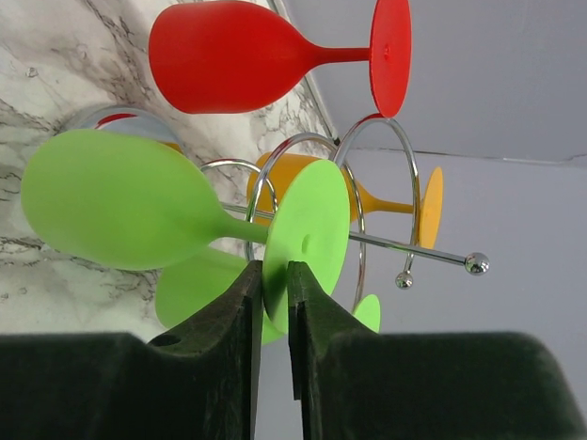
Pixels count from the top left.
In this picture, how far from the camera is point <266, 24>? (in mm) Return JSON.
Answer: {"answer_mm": 240}
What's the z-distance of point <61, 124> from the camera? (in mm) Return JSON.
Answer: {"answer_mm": 290}
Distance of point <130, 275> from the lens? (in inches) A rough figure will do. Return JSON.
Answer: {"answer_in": 15}
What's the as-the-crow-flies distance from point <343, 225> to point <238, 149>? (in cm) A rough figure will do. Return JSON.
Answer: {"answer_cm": 33}
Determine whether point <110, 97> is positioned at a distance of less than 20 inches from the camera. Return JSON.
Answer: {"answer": true}
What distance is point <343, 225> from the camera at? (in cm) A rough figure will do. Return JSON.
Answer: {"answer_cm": 18}
